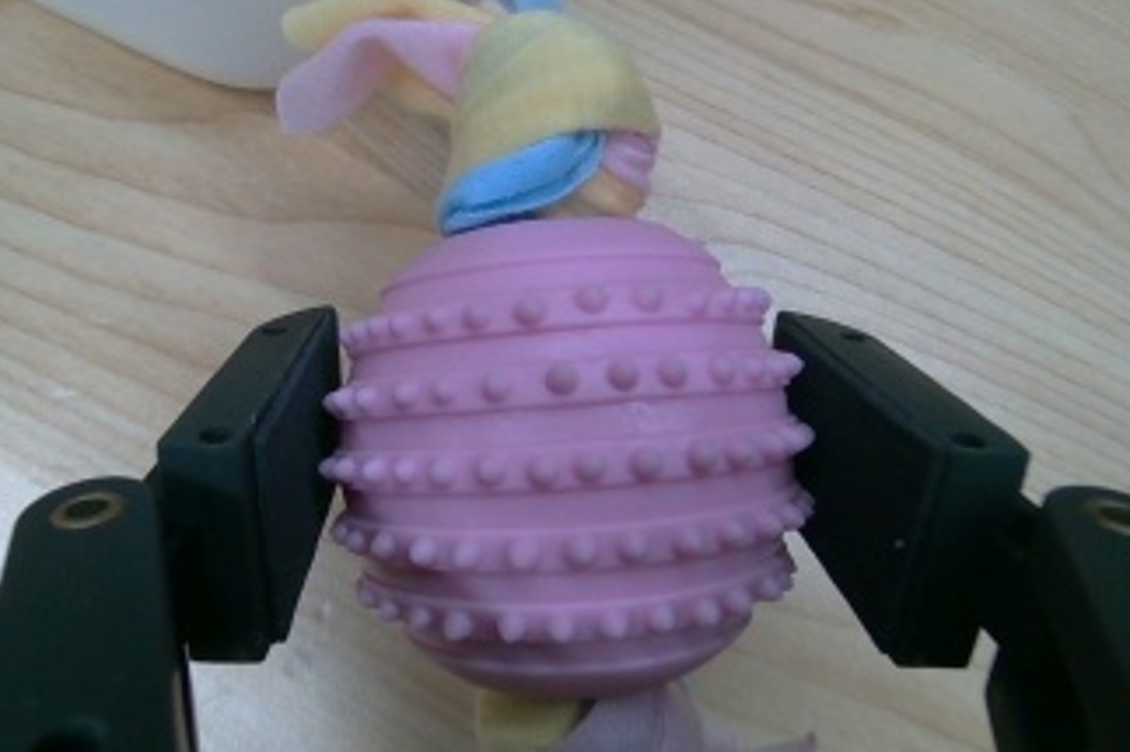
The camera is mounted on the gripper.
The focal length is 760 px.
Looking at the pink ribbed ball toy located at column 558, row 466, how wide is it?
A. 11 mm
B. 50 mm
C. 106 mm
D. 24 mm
B
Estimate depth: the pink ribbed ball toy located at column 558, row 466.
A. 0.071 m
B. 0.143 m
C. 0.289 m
A
